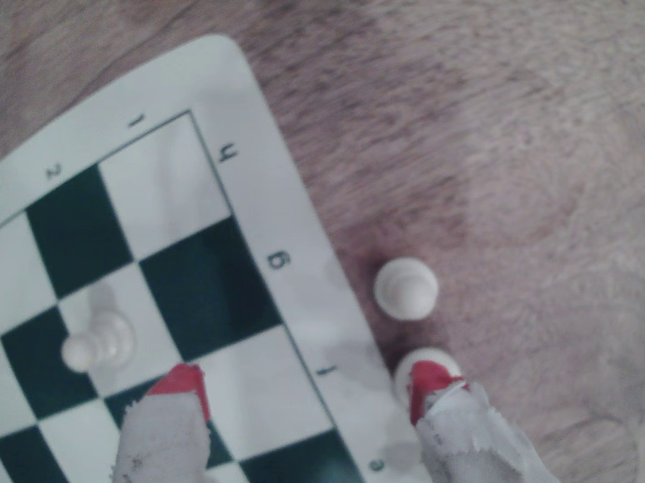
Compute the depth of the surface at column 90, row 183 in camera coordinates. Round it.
17 cm
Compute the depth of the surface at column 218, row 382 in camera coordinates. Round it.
17 cm
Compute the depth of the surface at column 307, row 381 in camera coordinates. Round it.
17 cm
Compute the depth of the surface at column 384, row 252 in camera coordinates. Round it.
17 cm
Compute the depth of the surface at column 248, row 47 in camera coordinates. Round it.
17 cm
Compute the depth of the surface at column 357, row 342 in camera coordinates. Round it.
17 cm
